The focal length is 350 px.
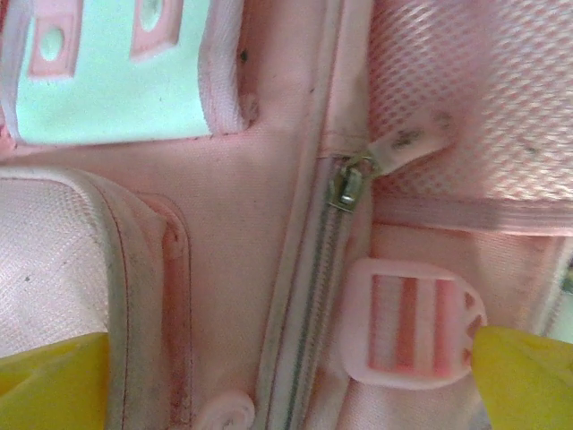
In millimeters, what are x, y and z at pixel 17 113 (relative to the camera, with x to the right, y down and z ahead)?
(-110, -43, 144)

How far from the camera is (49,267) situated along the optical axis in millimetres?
101

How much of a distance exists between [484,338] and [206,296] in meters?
0.076

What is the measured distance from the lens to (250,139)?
10.6 centimetres

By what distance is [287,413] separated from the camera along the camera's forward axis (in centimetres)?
10.1

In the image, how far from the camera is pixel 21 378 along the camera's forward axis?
2.77 inches

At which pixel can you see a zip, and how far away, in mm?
[347, 184], 93 mm

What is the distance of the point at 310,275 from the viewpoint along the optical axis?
0.096 m

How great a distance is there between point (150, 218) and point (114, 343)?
3.5 cm

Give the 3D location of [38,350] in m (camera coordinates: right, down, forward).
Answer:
(-0.057, 0.030, 0.080)

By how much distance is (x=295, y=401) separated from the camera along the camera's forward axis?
0.329 feet

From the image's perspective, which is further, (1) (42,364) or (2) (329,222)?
(2) (329,222)

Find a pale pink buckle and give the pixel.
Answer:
(407, 327)

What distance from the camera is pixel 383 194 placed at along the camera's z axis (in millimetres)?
105

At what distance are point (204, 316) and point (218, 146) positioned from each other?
0.174 feet

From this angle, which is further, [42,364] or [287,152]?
[287,152]

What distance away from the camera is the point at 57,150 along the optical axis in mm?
144

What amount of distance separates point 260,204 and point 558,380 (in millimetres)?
77

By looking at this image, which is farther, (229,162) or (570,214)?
(229,162)
